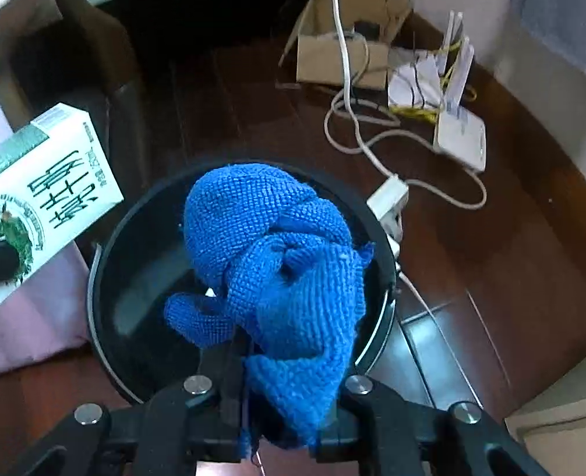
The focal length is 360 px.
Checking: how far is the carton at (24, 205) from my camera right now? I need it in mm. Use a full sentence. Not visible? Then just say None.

The range from the camera to the carton at (24, 205) is 119mm.

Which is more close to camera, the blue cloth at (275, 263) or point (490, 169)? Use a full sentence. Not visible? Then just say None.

In the comparison between the blue cloth at (275, 263) and point (490, 169), the closer to the camera is the blue cloth at (275, 263).

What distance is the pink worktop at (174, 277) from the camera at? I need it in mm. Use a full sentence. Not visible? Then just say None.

None

